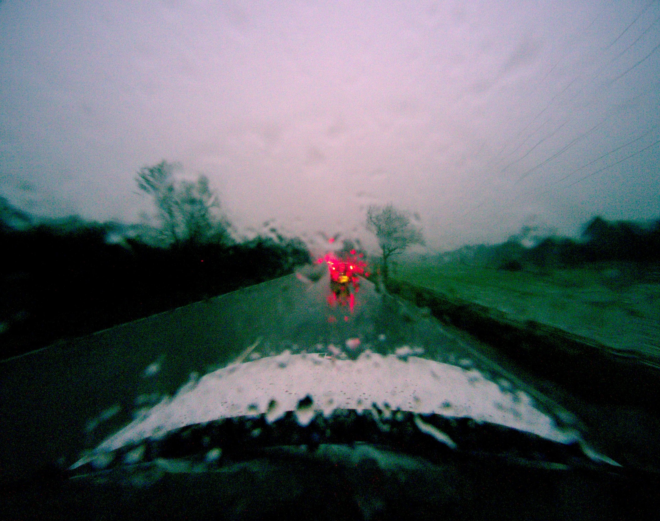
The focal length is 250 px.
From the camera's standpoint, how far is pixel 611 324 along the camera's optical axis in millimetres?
15876

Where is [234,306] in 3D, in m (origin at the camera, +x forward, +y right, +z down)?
(8.55, -3.46, 1.63)

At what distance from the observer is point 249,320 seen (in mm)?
6539

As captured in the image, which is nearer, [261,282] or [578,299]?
[261,282]

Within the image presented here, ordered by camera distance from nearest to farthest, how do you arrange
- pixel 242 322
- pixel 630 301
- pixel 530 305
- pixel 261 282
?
1. pixel 242 322
2. pixel 261 282
3. pixel 530 305
4. pixel 630 301

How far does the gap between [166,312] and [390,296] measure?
811cm

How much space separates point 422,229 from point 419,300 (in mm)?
24617

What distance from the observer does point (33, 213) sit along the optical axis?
339 inches

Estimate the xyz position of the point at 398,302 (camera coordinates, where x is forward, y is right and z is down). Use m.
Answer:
(9.06, 2.33, 1.57)

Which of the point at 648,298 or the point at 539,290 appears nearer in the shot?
the point at 648,298

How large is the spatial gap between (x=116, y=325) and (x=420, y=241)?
30718 mm

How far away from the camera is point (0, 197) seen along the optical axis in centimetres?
966

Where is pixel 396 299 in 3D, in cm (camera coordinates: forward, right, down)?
(954, 240, 153)

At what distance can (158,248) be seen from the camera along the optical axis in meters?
15.5

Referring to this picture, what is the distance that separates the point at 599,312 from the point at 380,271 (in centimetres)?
2001

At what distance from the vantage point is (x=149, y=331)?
578 cm

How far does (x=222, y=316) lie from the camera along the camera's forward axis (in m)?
7.11

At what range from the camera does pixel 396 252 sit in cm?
3192

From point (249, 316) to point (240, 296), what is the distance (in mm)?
4149

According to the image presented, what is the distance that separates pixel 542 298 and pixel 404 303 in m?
27.1

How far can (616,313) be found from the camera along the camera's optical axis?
19506 mm

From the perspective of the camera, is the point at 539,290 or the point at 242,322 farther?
the point at 539,290

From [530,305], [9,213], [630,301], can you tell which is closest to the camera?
[9,213]
